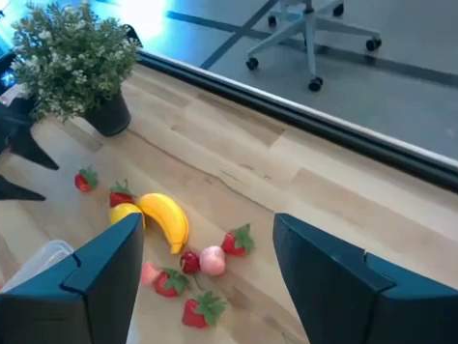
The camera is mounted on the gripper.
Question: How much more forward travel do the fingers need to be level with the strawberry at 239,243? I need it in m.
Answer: about 0.208m

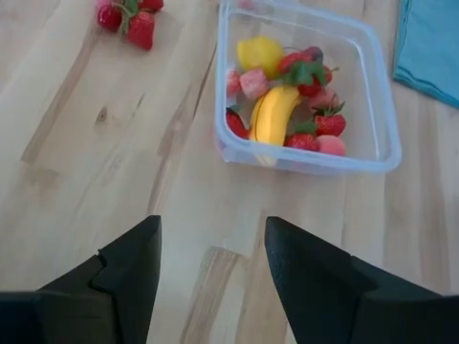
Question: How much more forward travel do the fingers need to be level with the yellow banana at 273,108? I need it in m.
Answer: about 0.208m

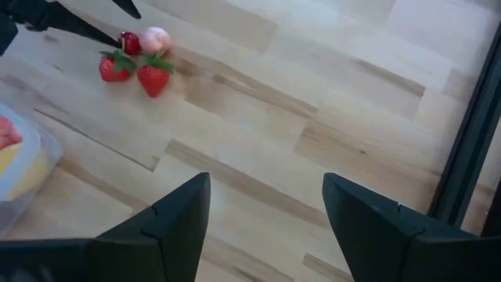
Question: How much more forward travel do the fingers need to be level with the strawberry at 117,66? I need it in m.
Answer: about 0.191m

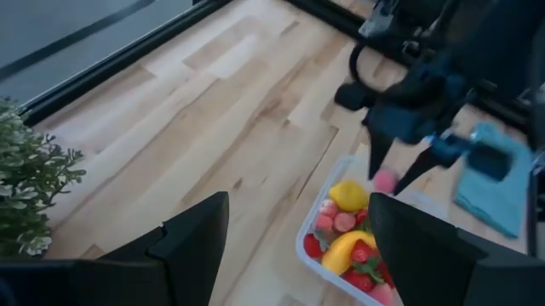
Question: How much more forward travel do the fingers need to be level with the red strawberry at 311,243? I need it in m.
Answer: about 0.203m

